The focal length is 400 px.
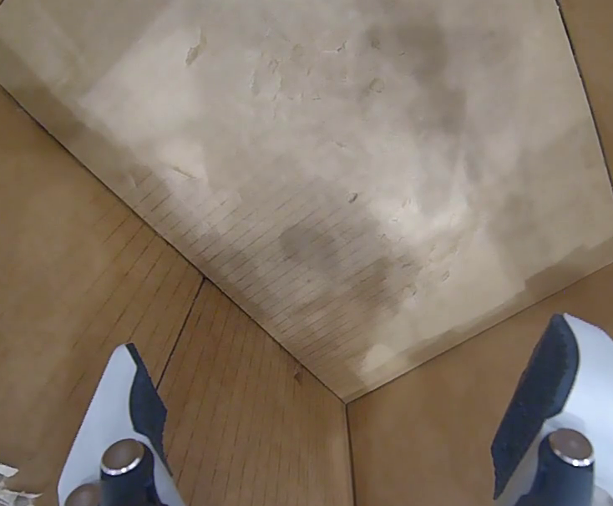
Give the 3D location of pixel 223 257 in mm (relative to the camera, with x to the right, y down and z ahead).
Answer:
(-50, 8, 242)

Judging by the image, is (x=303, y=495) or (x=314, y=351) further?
(x=314, y=351)

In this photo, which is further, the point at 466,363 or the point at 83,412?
the point at 466,363

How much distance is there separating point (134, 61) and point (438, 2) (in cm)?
13.7

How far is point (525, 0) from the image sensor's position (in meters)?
0.18

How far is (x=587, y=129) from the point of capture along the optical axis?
204 mm

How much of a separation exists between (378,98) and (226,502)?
19.4 cm

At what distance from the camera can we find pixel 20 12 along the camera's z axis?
19.0 centimetres

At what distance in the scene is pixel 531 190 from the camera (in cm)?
22.1

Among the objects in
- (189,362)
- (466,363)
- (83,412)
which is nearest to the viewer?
(83,412)

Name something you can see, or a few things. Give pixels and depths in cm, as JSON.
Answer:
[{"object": "bare box floor", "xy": [335, 112], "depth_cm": 20.7}]

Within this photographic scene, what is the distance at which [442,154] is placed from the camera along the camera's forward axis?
0.21 m

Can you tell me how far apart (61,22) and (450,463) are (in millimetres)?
289

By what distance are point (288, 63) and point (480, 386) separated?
20.9cm

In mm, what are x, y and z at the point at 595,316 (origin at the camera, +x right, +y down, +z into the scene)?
(169, 39, 218)

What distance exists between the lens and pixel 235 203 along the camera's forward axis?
228mm

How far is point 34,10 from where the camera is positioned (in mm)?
190

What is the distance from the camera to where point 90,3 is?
0.19m
